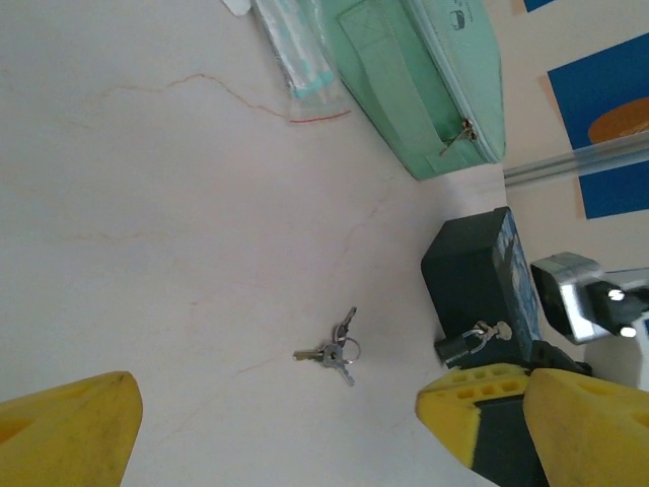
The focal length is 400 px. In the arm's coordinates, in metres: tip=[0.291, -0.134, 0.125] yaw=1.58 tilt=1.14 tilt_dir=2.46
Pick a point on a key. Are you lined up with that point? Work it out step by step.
Key: at (332, 352)
Spot straight below the gripper: (103, 388)
Error right in the image ≈ 0.145 m
Error up in the image ≈ 0.021 m
Image right, in the arm's axes = (cos(yaw), sin(yaw)) = (cos(1.58), sin(1.58)) = (-0.009, 1.000)
Image up, in the arm's axes = (-sin(yaw), cos(yaw)) = (-1.000, -0.009)
Move = error right × image right + error up × image up = 0.145 × (-0.009, 1.000) + 0.021 × (-1.000, -0.009) = (-0.022, 0.145) m
Goal = tip + move = (0.291, -0.134) + (-0.022, 0.145) = (0.269, 0.011) m
Length of the move = √((-0.022)² + 0.145²) = 0.147 m
Lined up (within 0.02 m)? 0.147 ≥ 0.02, so no
